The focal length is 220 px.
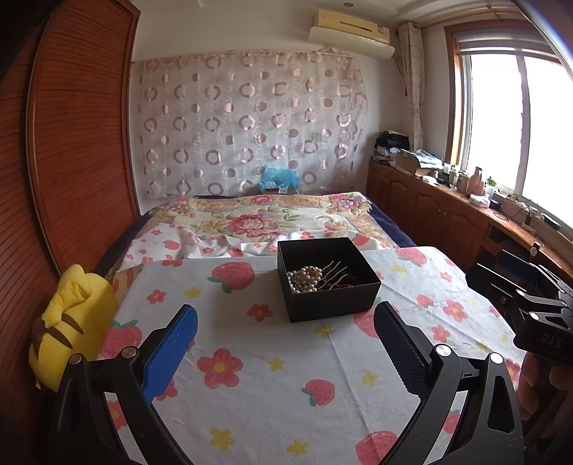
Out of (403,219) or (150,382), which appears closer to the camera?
(150,382)

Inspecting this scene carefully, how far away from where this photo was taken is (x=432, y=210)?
4.552 ft

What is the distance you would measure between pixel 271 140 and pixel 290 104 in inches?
16.21

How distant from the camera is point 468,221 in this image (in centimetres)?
105.2

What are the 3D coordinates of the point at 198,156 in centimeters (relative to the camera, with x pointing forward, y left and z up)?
(188.0, 83.4, 83.0)

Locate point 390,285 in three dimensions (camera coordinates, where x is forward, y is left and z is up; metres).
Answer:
(0.359, -0.187, -0.075)

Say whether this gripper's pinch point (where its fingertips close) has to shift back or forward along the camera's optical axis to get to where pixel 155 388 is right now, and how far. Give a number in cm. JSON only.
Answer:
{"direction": "back", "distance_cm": 7.2}

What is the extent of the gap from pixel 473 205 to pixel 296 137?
65.28 inches

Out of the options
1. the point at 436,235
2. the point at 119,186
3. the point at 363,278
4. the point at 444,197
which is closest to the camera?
the point at 363,278

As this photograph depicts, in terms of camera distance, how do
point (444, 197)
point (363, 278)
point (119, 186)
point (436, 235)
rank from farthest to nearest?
point (436, 235) → point (444, 197) → point (119, 186) → point (363, 278)

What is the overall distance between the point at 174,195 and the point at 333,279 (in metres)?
2.141

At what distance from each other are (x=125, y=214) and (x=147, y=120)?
125.2cm

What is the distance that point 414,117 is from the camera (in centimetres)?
162.8

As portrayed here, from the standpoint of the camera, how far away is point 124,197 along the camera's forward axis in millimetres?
979

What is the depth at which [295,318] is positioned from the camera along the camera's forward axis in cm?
28.5

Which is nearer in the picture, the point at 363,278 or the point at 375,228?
the point at 363,278

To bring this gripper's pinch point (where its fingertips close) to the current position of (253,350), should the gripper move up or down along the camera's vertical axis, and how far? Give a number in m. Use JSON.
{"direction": "down", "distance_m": 0.098}

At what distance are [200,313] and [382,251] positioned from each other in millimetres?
383

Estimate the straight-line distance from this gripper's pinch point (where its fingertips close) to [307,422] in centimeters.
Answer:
15.5

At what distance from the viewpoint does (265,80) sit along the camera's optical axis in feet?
5.328

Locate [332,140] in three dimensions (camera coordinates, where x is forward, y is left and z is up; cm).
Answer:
(199.8, -45.9, 102.4)

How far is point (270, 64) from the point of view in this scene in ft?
5.071

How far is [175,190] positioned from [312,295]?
7.071 feet

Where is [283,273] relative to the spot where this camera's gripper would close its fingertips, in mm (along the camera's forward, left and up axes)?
(189, 4, -9)

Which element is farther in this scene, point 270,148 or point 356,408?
point 270,148

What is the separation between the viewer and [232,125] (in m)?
1.794

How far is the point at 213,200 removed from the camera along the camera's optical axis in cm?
141.3
